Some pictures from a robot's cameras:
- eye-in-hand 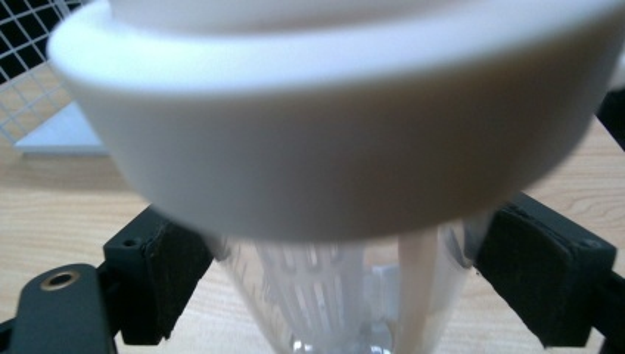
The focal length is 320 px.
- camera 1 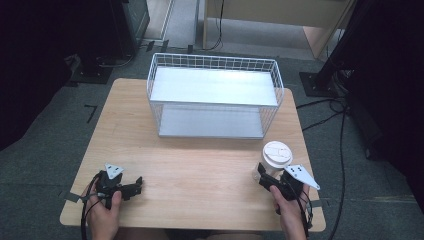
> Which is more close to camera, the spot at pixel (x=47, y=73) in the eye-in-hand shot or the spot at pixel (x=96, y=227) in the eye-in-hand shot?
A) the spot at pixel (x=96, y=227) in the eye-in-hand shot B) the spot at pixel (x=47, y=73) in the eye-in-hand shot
A) the spot at pixel (x=96, y=227) in the eye-in-hand shot
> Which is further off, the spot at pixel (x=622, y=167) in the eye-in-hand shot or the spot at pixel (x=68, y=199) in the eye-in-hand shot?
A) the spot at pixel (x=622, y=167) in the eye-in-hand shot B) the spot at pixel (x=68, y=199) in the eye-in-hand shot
B) the spot at pixel (x=68, y=199) in the eye-in-hand shot
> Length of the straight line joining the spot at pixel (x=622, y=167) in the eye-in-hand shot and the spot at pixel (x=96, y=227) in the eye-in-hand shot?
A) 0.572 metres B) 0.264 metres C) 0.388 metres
C) 0.388 metres
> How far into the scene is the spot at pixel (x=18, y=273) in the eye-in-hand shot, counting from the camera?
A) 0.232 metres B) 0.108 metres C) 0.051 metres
A) 0.232 metres
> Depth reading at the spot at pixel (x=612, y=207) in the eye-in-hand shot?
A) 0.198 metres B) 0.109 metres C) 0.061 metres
A) 0.198 metres
